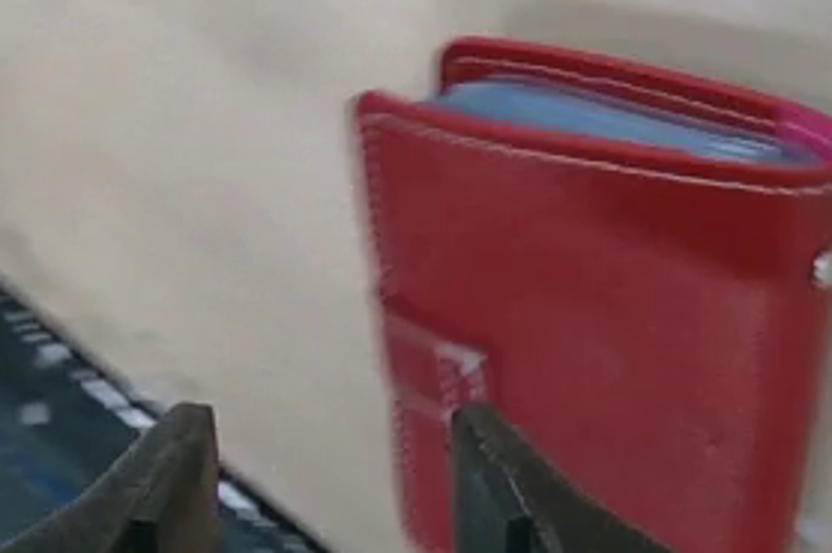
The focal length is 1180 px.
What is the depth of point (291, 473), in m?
0.301
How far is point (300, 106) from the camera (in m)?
0.243
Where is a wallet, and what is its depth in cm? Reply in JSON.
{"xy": [609, 237], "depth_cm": 17.7}
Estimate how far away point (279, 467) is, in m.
0.305
